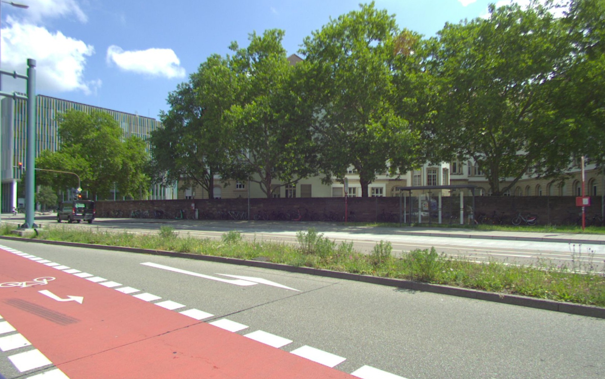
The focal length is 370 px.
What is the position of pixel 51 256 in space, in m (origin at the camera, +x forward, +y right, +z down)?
(10.60, -7.18, 1.86)

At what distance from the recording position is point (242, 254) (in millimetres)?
9021

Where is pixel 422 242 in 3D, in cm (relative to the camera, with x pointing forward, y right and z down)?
(1749, 562, 239)

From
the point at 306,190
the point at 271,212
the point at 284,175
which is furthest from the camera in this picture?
the point at 306,190

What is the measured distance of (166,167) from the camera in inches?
1470

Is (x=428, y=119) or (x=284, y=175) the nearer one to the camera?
(x=428, y=119)

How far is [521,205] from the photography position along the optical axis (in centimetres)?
2966

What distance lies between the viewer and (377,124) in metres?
25.9

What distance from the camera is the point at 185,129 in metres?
38.0

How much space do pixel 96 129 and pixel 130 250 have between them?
54655 mm

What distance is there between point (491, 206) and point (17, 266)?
30.6m

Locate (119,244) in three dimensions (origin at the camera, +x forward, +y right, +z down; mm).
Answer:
(11638, -5730, 1667)

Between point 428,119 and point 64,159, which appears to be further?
point 64,159

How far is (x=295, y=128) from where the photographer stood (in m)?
28.8

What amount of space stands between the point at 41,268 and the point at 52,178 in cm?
4908

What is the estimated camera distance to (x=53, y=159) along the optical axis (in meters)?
50.7

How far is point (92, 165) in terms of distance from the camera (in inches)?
2032

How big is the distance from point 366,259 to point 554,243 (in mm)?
11669

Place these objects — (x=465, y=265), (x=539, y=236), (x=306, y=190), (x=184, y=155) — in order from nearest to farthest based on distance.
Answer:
1. (x=465, y=265)
2. (x=539, y=236)
3. (x=184, y=155)
4. (x=306, y=190)

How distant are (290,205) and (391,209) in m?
9.68

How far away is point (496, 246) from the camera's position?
50.0ft

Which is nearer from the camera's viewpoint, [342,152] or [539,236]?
[539,236]

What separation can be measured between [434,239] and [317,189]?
29.5m
